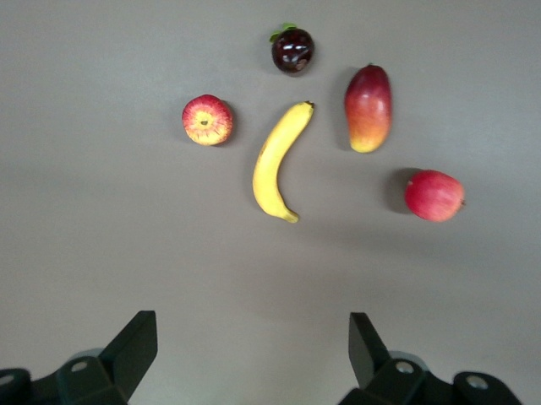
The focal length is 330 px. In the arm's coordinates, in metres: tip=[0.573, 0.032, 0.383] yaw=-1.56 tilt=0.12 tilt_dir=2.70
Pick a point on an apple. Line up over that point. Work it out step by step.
Apple: pixel (207, 117)
Spot straight below the gripper: (278, 200)
Gap right in the picture ≈ -0.096 m
Gap up in the picture ≈ 0.127 m
Picture right, in the arm's axes = (cos(yaw), sin(yaw)) = (cos(-1.56), sin(-1.56)) = (0.011, -1.000)
Picture up, in the arm's axes = (-sin(yaw), cos(yaw)) = (1.000, 0.011)
Move = gap right × picture right + gap up × picture up = -0.096 × (0.011, -1.000) + 0.127 × (1.000, 0.011) = (0.126, 0.097) m
Target = tip + move = (0.573, 0.032) + (0.126, 0.097) = (0.699, 0.129) m
Distance to move = √(0.126² + 0.097²) = 0.159 m
Already lined up (within 0.02 m)? 0.159 ≥ 0.02, so no
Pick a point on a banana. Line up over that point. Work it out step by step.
Banana: pixel (284, 134)
Spot straight below the gripper: (278, 200)
Gap right in the picture ≈ 0.012 m
Gap up in the picture ≈ 0.102 m
Picture right, in the arm's axes = (cos(yaw), sin(yaw)) = (cos(-1.56), sin(-1.56)) = (0.011, -1.000)
Picture up, in the arm's axes = (-sin(yaw), cos(yaw)) = (1.000, 0.011)
Move = gap right × picture right + gap up × picture up = 0.012 × (0.011, -1.000) + 0.102 × (1.000, 0.011) = (0.102, -0.011) m
Target = tip + move = (0.573, 0.032) + (0.102, -0.011) = (0.675, 0.021) m
Distance to move = √(0.102² + (-0.011)²) = 0.103 m
Already lined up (within 0.02 m)? 0.103 ≥ 0.02, so no
